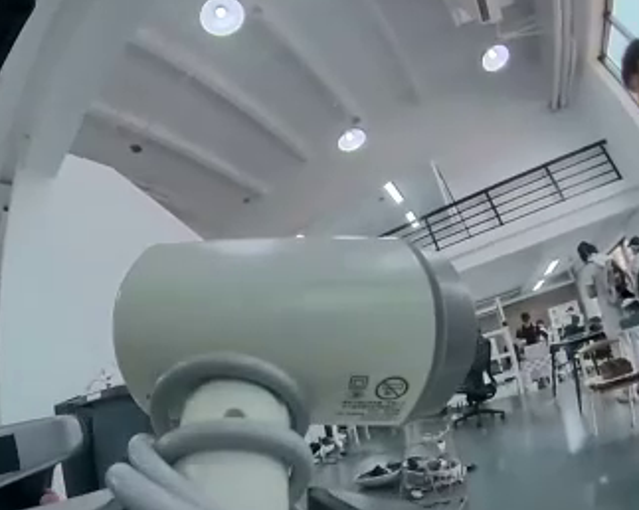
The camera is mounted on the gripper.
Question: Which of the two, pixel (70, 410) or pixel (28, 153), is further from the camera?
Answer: It would be pixel (28, 153).

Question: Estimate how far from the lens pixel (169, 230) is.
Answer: Pixel (169, 230) sits about 3.08 metres away.

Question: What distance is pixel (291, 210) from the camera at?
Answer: 7.32 metres from the camera.

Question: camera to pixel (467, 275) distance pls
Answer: It's 5.50 metres away.

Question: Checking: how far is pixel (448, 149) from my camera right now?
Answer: Pixel (448, 149) sits about 6.03 metres away.

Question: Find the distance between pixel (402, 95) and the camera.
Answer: About 6.07 metres from the camera.

